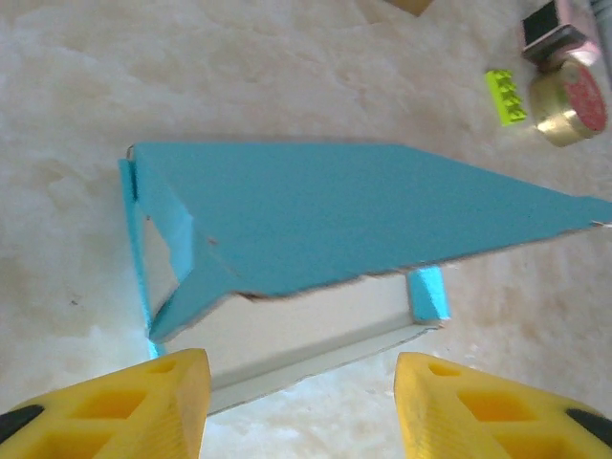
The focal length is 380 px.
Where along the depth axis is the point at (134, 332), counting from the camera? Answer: ~19.8 cm.
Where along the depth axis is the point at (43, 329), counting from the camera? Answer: ~18.0 cm.
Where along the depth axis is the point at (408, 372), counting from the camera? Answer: ~8.3 cm.
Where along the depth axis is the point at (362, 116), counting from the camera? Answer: ~31.5 cm.
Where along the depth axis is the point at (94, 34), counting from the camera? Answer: ~22.2 cm.
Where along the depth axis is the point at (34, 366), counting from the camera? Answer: ~17.5 cm.
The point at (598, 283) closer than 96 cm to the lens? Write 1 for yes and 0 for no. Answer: 1
